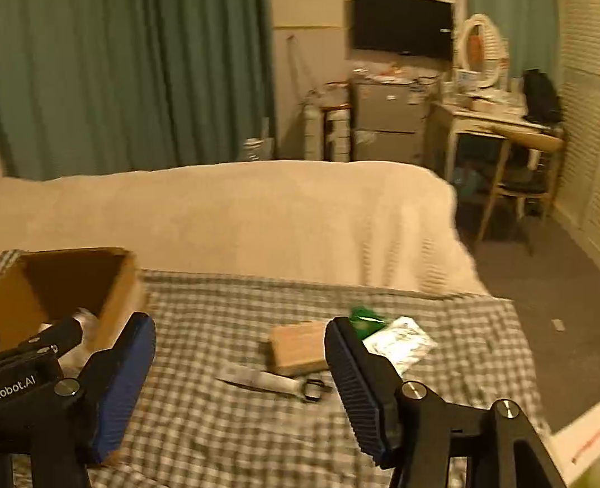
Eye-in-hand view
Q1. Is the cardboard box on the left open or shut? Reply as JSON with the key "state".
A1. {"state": "open"}

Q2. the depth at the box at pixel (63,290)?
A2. 1.5 ft

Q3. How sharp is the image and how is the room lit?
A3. Slightly blurry, with dim, warm light

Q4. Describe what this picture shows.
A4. Two dark robot grippers reach over a checked cloth holding a cardboard box and a few small items, with a cream-covered bed, green curtains, and a dressing table with a chair behind.

